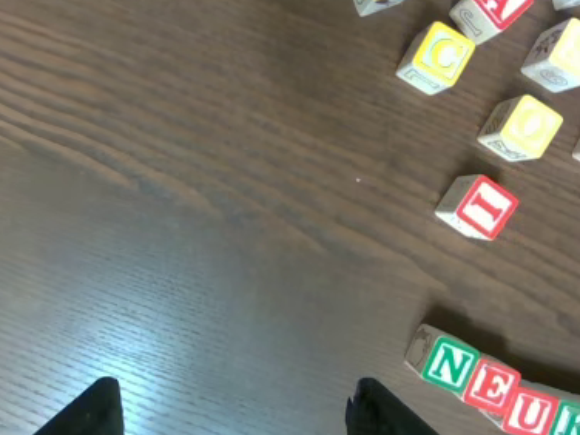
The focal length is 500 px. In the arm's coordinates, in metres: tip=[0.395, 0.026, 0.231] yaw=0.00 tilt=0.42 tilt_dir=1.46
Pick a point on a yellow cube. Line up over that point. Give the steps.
Yellow cube: at (522, 128)
Going straight down, the gripper lands at: (213, 267)
Error right in the image ~ 0.187 m
Error up in the image ~ 0.088 m
Image right, in the arm's axes = (cos(yaw), sin(yaw)) = (cos(0.00), sin(0.00)) = (1.000, 0.000)
Image up, in the arm's axes = (-sin(yaw), cos(yaw)) = (0.000, 1.000)
Move = error right * image right + error up * image up = 0.187 * (1.000, 0.000) + 0.088 * (0.000, 1.000) = (0.187, 0.088) m
New position = tip + move = (0.395, 0.026) + (0.187, 0.088) = (0.582, 0.114) m
Distance to move = sqrt(0.187**2 + 0.088**2) = 0.207 m
Lined up before the move (within 0.02 m)? 0.207 >= 0.02, so no
